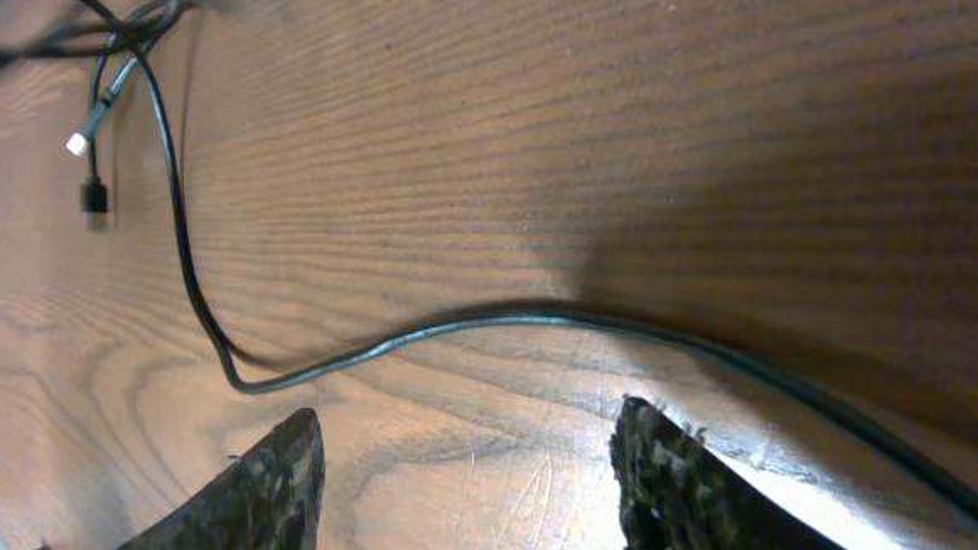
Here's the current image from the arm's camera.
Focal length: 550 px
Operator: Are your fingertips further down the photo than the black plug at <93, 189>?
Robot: yes
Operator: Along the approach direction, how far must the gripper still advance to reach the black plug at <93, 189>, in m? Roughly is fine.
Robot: ~0.27 meters
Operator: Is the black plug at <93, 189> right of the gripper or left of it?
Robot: left
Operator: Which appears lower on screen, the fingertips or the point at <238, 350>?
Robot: the fingertips
